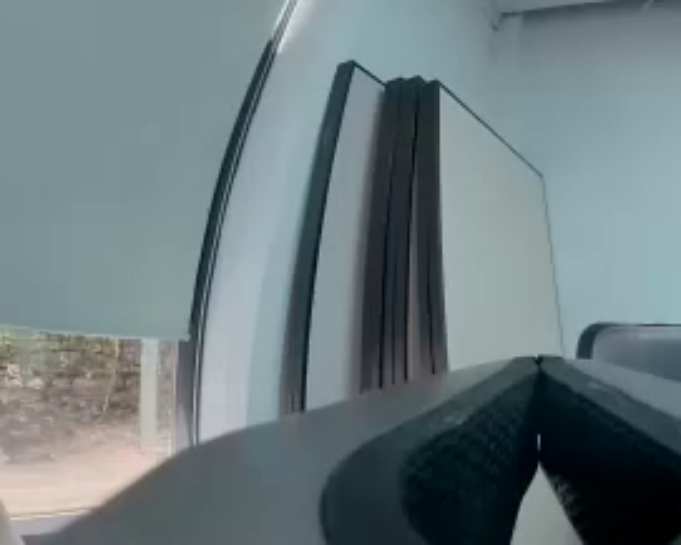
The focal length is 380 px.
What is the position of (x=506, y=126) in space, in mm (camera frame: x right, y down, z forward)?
(767, -708, 1635)

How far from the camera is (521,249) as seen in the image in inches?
48.01

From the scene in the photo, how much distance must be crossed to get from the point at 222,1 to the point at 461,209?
92.5 cm

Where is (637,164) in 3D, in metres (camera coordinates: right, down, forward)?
(1.182, -0.416, 1.175)

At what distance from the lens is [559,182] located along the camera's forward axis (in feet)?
4.687

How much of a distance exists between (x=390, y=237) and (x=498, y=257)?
0.381 metres

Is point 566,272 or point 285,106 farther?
point 566,272

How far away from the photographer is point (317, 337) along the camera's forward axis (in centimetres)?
97.0

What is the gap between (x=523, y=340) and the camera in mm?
1171

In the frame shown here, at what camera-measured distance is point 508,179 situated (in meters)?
1.194

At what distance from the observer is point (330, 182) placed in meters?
0.982

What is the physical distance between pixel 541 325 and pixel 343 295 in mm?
762

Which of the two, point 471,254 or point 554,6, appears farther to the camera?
point 554,6

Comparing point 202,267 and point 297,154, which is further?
point 202,267

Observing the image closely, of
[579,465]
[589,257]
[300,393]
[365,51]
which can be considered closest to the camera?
[579,465]

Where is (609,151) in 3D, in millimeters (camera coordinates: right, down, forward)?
(1106, -493, 1264)

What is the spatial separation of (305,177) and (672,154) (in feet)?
4.634

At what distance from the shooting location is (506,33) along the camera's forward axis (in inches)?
65.66

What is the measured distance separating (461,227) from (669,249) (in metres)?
0.936

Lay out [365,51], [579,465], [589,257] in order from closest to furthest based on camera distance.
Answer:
[579,465]
[365,51]
[589,257]

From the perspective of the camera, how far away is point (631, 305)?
3.899 ft

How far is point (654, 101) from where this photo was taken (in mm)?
1110

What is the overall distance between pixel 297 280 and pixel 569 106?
1410mm
